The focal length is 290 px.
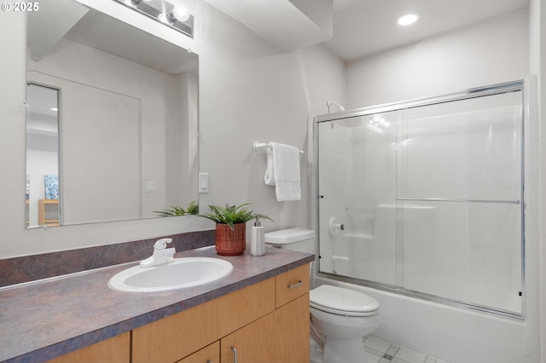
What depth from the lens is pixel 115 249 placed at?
1218 mm

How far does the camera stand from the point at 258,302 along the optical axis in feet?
3.62

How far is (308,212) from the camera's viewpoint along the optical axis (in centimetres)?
254

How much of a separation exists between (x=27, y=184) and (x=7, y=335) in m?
0.58

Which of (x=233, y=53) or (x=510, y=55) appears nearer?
(x=233, y=53)

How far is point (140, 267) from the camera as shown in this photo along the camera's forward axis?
3.77 feet

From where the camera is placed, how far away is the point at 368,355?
1949mm

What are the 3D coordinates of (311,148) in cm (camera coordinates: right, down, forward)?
(35, -30, 259)

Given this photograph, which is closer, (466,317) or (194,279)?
(194,279)

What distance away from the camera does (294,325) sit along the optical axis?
4.21ft

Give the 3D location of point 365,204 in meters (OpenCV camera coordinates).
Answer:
(0.79, 0.20, 2.43)

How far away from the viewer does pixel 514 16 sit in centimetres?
230

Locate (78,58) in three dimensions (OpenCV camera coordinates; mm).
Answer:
(-784, -498, 1155)

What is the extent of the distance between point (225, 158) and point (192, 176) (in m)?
0.28

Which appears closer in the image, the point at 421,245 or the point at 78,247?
the point at 78,247

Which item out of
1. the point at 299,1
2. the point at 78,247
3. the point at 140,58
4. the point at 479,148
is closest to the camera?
the point at 78,247

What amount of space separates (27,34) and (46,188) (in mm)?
560

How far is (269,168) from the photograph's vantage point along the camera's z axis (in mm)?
1981

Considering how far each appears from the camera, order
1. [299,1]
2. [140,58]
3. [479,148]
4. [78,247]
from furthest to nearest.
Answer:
[479,148], [299,1], [140,58], [78,247]

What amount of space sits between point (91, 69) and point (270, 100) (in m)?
1.21

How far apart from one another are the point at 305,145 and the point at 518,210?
1.55 m

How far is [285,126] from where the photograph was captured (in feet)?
7.49

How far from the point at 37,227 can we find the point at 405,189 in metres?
2.27
